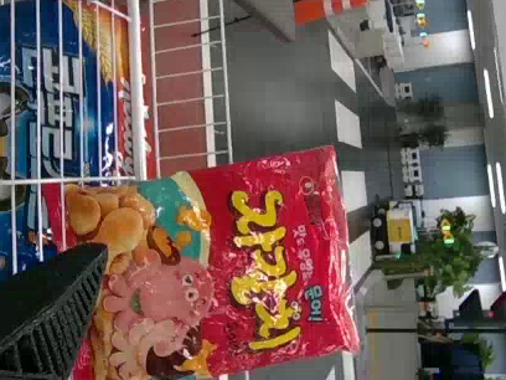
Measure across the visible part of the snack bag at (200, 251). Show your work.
Physical size ≈ 15.9 cm
Opposite edges: (189, 172), (219, 374)
Size in pixels = √((219 - 189)² + (374 - 172)²) = 204 px
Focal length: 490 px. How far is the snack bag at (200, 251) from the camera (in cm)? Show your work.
Depth = focal length × physical size / size in pixels = 490 × 15.9 / 204 = 38.2 cm
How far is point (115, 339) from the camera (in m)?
0.363
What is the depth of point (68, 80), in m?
0.446
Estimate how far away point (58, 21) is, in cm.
43.6
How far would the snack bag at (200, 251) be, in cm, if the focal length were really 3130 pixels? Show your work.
Depth = focal length × physical size / size in pixels = 3130 × 15.9 / 204 = 244.0 cm
